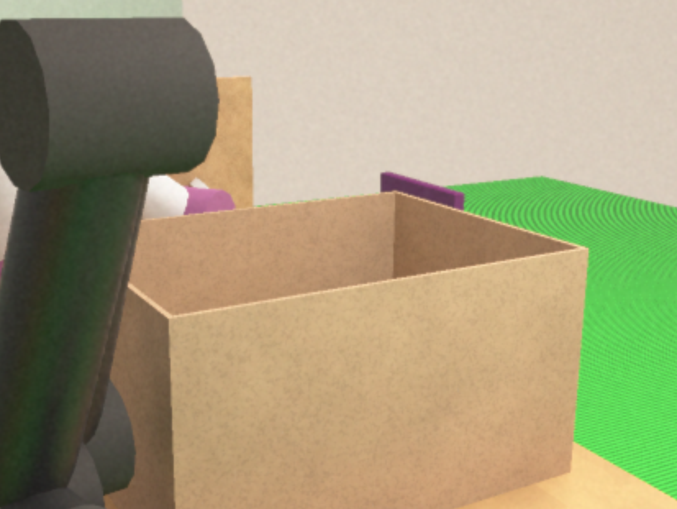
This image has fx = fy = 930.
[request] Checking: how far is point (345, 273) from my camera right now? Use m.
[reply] 1.071 metres
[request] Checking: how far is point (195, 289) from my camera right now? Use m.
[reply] 0.975 metres
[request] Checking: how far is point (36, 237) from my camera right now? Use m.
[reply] 0.469 metres
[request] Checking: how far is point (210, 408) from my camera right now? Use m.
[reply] 0.673 metres
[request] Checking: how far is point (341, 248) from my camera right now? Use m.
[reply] 1.061 metres
